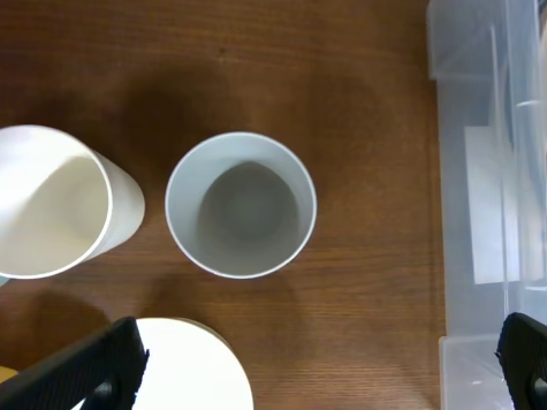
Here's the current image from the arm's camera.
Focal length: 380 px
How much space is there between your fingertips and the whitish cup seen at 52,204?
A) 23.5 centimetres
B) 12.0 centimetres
A
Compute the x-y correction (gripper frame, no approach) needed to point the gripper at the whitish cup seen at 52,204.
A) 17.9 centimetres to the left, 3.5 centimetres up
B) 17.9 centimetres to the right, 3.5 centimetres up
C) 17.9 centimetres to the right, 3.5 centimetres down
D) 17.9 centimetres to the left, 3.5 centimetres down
D
